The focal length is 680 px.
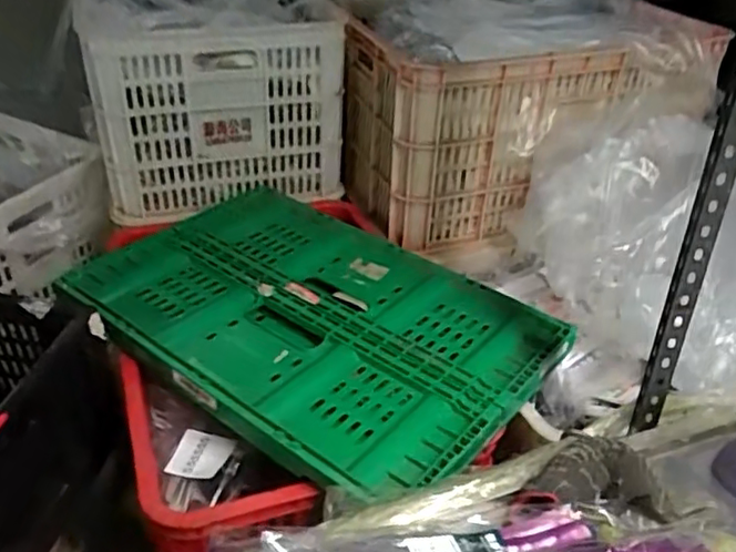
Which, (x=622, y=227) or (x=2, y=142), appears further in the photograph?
(x=2, y=142)

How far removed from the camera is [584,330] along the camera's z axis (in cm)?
98.3

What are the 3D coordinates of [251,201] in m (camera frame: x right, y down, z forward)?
(-0.216, -0.138, 1.251)

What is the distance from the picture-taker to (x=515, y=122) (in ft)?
3.776

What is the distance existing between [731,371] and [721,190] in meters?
0.252

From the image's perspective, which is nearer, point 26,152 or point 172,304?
point 172,304

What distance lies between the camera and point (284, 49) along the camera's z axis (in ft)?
3.957

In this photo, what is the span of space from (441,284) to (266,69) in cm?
50.9

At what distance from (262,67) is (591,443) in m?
0.874

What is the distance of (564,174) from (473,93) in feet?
0.672

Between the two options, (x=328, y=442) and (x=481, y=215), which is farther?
(x=481, y=215)

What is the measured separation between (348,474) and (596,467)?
0.245 metres

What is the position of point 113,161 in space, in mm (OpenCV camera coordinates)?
(-451, -204, 1203)

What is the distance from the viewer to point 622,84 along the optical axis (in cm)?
116.3

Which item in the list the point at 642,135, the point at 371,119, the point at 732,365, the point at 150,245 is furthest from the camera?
the point at 371,119

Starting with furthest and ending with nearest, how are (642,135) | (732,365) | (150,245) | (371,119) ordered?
(371,119) → (150,245) → (642,135) → (732,365)

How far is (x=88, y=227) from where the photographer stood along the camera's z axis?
143.3 centimetres

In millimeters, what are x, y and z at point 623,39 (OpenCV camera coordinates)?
(417, -387, 1108)

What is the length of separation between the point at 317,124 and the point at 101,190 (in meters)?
0.490

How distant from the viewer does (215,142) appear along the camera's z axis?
122.6 cm

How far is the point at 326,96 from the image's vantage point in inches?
50.77

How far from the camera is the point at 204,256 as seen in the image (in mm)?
1055

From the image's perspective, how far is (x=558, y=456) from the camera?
0.634 metres
